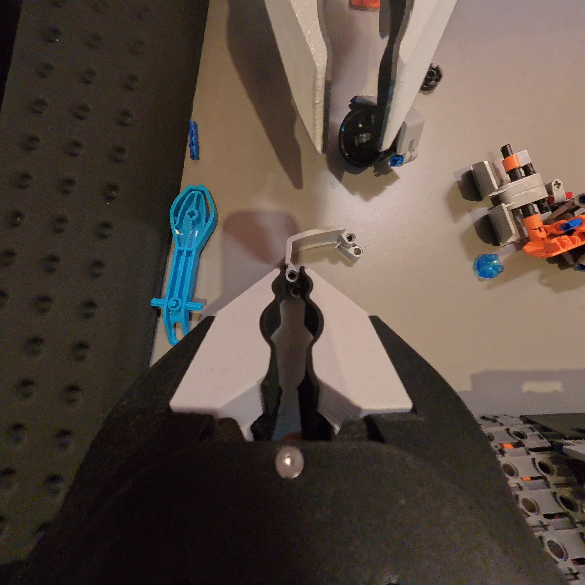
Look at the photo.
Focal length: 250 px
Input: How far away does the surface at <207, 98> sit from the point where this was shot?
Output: 16.2 cm
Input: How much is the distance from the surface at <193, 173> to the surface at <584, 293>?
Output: 26.7 cm
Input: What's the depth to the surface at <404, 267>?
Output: 15.9 cm
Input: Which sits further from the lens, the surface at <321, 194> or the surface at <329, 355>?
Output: the surface at <321, 194>
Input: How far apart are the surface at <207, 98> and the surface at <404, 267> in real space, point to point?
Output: 17.1 cm
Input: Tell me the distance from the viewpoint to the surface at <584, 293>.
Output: 16.1 cm
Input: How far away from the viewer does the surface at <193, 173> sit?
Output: 15.8 cm
